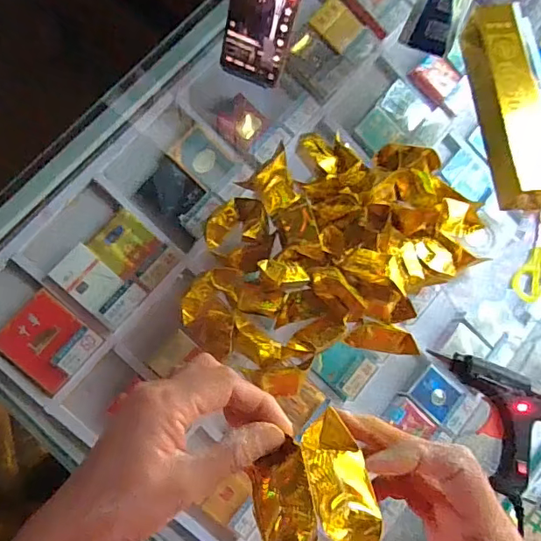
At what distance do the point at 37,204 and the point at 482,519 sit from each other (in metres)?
0.51

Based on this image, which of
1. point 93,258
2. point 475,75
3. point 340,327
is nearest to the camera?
point 340,327

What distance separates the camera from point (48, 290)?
1.705ft

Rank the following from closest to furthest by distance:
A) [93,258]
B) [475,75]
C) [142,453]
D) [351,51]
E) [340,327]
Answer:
[142,453], [340,327], [93,258], [475,75], [351,51]

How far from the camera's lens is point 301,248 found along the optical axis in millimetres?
477

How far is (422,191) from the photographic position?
52.5 cm

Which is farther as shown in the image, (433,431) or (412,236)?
(433,431)

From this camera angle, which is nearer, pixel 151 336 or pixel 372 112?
pixel 151 336

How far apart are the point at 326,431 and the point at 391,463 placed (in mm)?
40

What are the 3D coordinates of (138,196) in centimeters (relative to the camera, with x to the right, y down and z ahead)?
(-15.8, -8.6, 57.7)

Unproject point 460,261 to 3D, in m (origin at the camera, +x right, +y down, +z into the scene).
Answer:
(0.186, -0.007, 0.516)

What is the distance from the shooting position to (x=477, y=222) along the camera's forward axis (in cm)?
53.2

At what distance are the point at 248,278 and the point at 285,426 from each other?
253 mm

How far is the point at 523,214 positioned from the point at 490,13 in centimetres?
22.8

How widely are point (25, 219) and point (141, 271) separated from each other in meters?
0.14

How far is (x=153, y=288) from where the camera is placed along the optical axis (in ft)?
1.83

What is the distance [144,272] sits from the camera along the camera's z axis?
21.76 inches

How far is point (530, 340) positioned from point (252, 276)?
17.75 inches

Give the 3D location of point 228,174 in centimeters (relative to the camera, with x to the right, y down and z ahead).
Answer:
(-5.3, -11.3, 59.9)

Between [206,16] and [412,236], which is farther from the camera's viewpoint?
[206,16]

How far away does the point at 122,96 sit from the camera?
1.883ft

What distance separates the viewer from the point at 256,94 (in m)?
0.62

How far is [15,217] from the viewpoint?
1.718 ft
